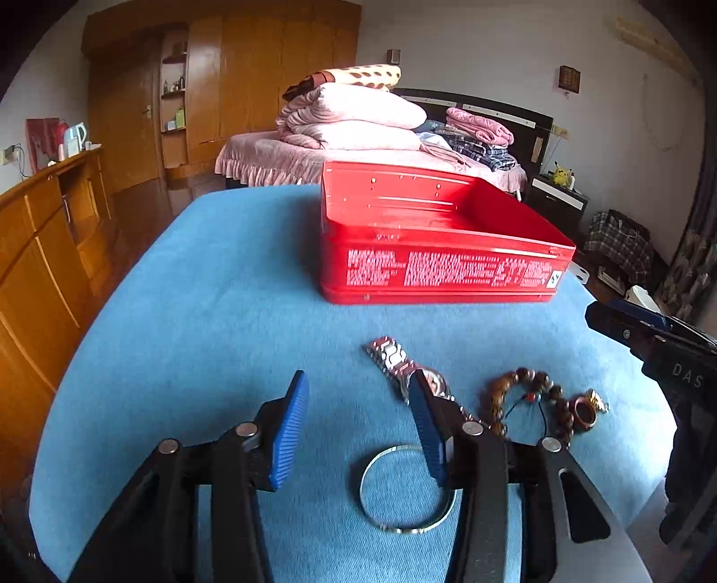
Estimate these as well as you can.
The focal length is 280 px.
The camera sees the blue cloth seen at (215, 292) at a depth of twenty-one centimetres.
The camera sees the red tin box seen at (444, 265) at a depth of twenty centimetres.
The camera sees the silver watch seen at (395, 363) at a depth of seventeen centimetres.
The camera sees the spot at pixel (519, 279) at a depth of twenty-two centimetres.
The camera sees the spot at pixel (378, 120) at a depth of one hundred eight centimetres.
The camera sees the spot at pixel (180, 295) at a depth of twenty-one centimetres.
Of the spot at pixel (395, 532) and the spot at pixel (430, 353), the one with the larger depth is the spot at pixel (430, 353).
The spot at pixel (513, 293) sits twenty-three centimetres from the camera.
